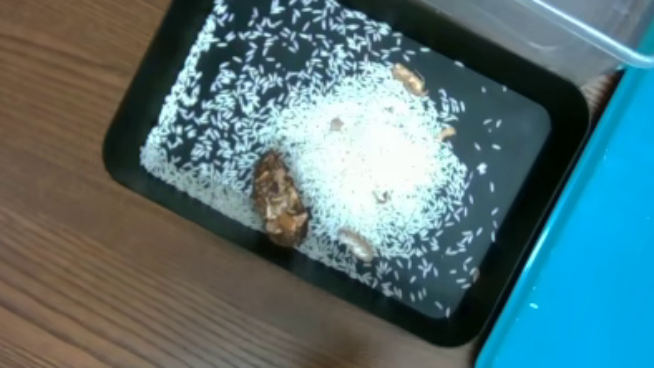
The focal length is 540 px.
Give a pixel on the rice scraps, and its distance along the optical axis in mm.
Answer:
[370,164], 375 mm

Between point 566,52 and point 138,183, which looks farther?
point 138,183

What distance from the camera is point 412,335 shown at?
371 millimetres

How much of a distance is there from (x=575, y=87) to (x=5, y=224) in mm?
401

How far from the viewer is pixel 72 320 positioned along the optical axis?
15.32 inches

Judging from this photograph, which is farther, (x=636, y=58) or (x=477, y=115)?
(x=477, y=115)

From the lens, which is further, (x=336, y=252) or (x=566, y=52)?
(x=336, y=252)

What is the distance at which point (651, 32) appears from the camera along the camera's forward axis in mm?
347

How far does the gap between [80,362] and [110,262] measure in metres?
0.076

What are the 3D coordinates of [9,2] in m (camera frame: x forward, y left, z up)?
(0.399, 0.226, 0.129)

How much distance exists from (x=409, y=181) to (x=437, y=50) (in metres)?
0.092

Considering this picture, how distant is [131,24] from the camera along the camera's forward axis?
1.286ft

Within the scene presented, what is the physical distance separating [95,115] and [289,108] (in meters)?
0.139

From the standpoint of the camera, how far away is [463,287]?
370 millimetres

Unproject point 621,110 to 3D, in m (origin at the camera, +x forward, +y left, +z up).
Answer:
(0.361, -0.201, 0.050)

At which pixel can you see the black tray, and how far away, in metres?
(131, 150), 0.382 metres

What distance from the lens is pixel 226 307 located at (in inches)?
15.01

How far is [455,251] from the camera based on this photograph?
370 mm

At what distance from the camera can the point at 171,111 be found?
38.8cm
